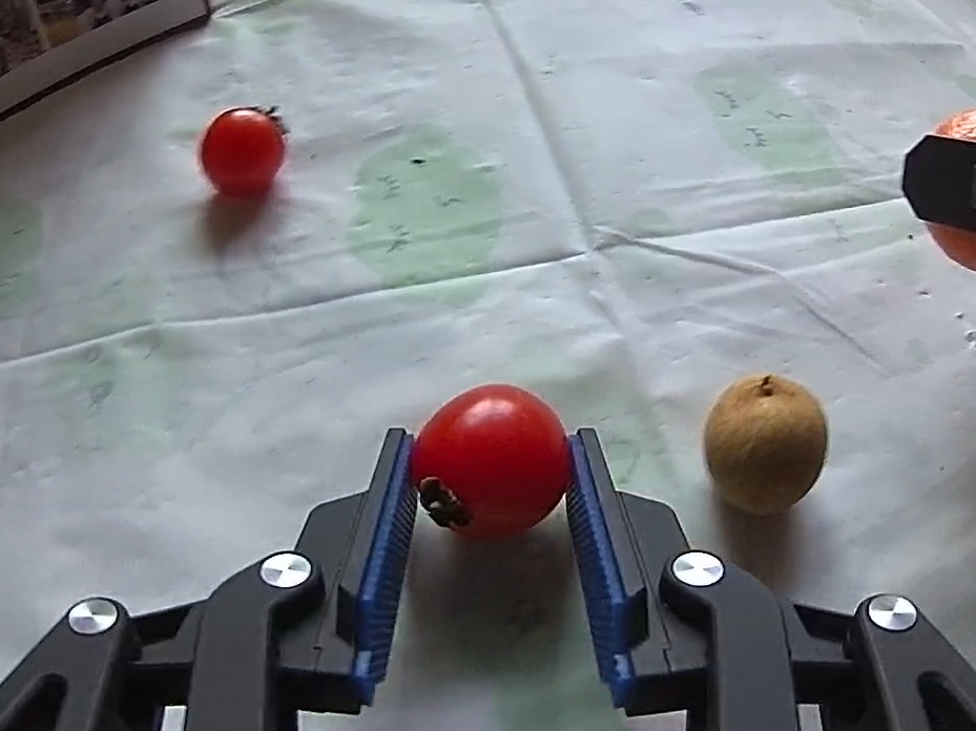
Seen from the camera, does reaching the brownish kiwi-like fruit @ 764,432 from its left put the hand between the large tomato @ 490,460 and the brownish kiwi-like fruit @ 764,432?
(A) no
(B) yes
B

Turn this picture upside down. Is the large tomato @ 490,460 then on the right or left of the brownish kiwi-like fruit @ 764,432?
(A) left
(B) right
B

